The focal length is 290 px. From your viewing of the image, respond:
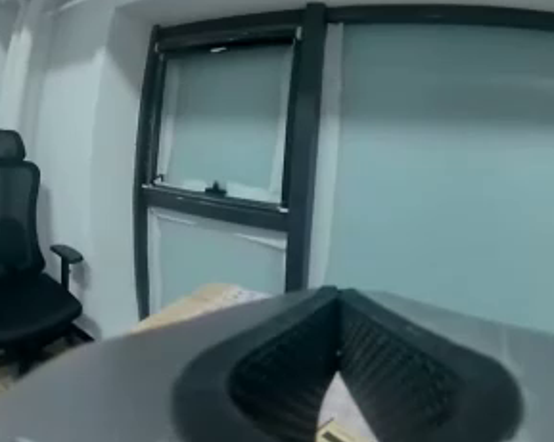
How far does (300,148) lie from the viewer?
108.6 centimetres

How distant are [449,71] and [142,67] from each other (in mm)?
1495

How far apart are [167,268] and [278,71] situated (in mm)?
1209

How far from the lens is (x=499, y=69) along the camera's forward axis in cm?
77.4

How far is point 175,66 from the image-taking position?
55.65 inches

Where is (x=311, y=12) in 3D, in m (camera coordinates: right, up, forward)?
(0.107, 0.825, 0.952)

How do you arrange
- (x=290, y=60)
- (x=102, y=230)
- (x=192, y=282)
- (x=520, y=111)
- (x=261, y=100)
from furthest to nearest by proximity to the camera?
(x=192, y=282) > (x=102, y=230) > (x=261, y=100) > (x=290, y=60) > (x=520, y=111)

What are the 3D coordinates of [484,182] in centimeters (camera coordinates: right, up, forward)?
(76.5, 11.1, 90.0)

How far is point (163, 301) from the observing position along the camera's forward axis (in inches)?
68.25

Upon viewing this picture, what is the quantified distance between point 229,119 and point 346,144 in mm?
581

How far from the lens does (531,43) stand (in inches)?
26.92

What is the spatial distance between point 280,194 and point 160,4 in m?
1.018

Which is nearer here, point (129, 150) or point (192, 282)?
point (129, 150)

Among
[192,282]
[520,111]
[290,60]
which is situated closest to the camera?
[520,111]

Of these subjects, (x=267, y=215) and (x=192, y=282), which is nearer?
(x=267, y=215)

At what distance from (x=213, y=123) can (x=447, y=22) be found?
1.151m

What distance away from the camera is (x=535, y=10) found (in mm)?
607

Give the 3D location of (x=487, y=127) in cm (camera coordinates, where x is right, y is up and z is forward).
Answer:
(77.8, 32.0, 84.7)

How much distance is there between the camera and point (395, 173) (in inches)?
41.07

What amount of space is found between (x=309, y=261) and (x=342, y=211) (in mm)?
255

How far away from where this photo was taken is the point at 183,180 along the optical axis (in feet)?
4.998

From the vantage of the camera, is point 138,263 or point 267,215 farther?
point 138,263

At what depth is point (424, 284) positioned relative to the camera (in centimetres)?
108.3
